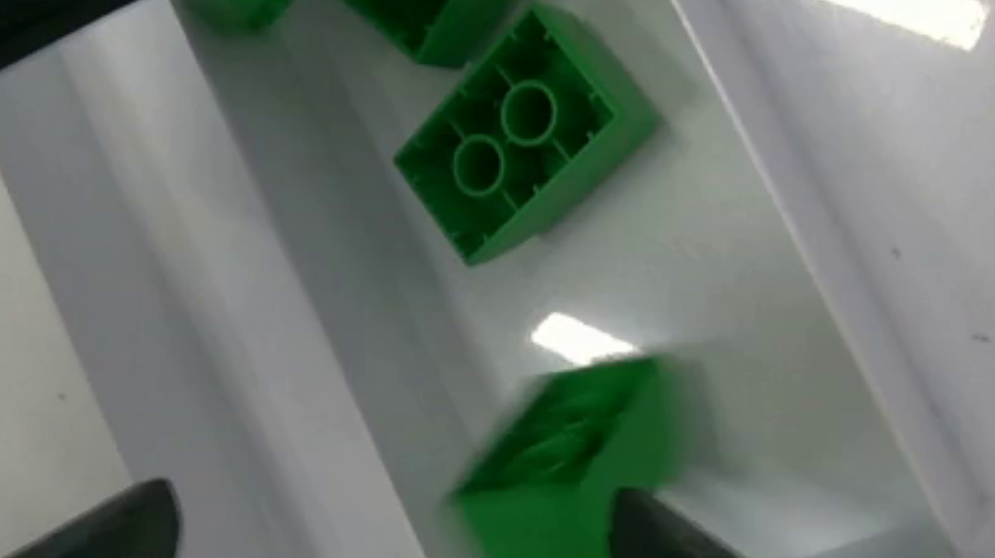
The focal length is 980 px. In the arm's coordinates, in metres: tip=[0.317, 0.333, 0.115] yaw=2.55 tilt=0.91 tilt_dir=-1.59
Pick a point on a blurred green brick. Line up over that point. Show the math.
Blurred green brick: at (566, 462)
Going straight down, the gripper lands at: (548, 450)
Offset right in the image: about 0.004 m
Offset up in the image: about -0.002 m
Image right, in the arm's axes = (cos(yaw), sin(yaw)) = (cos(2.55), sin(2.55)) = (-0.830, 0.558)
Image up, in the arm's axes = (-sin(yaw), cos(yaw)) = (-0.558, -0.830)
Move = offset right * image right + offset up * image up = 0.004 * (-0.830, 0.558) + (-0.002) * (-0.558, -0.830) = (-0.002, 0.004) m
Target = tip + move = (0.317, 0.333) + (-0.002, 0.004) = (0.315, 0.337) m
Distance to move = sqrt((-0.002)^2 + 0.004^2) = 0.004 m
Lined up before the move (within 0.02 m)? 0.004 < 0.02, so yes
